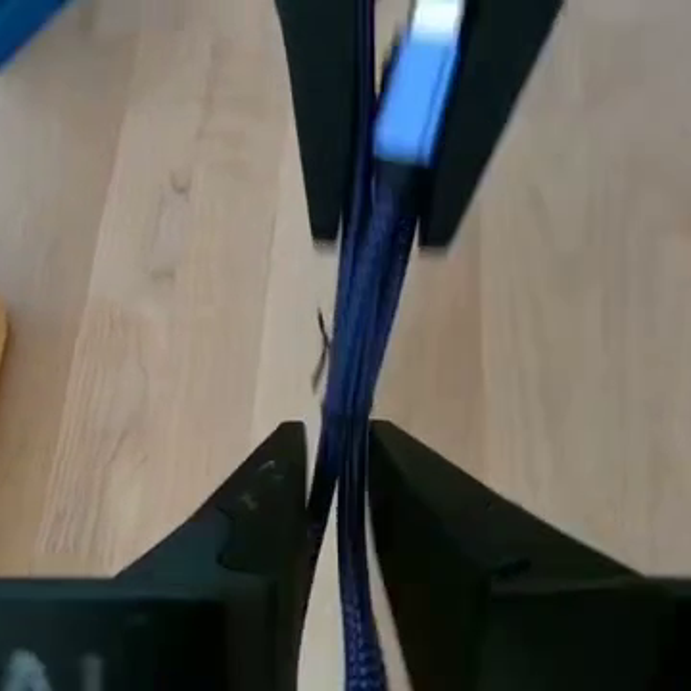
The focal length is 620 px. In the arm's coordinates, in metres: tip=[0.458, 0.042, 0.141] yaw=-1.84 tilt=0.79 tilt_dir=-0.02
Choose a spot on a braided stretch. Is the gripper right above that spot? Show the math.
Braided stretch: pixel (340, 413)
Going straight down, the gripper lands at: (338, 459)
Error right in the picture ≈ 0.002 m
Error up in the picture ≈ 0.004 m
Picture right, in the arm's axes = (cos(yaw), sin(yaw)) = (cos(-1.84), sin(-1.84)) = (-0.266, -0.964)
Picture up, in the arm's axes = (-sin(yaw), cos(yaw)) = (0.964, -0.266)
Move = error right · picture right + error up · picture up = 0.002 · (-0.266, -0.964) + 0.004 · (0.964, -0.266) = (0.003, -0.003) m
Target = tip + move = (0.458, 0.042) + (0.003, -0.003) = (0.461, 0.039) m
Distance to move = √(0.003² + (-0.003)²) = 0.004 m
Lined up (within 0.02 m)? 0.004 < 0.02, so yes
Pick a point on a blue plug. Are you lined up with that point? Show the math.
Blue plug: pixel (415, 87)
Going straight down, the gripper lands at: (338, 459)
Error right in the picture ≈ 0.019 m
Error up in the picture ≈ 0.045 m
Picture right, in the arm's axes = (cos(yaw), sin(yaw)) = (cos(-1.84), sin(-1.84)) = (-0.266, -0.964)
Picture up, in the arm's axes = (-sin(yaw), cos(yaw)) = (0.964, -0.266)
Move = error right · picture right + error up · picture up = 0.019 · (-0.266, -0.964) + 0.045 · (0.964, -0.266) = (0.038, -0.030) m
Target = tip + move = (0.458, 0.042) + (0.038, -0.030) = (0.496, 0.012) m
Distance to move = √(0.038² + (-0.030)²) = 0.048 m
Lined up (within 0.02 m)? 0.048 ≥ 0.02, so no
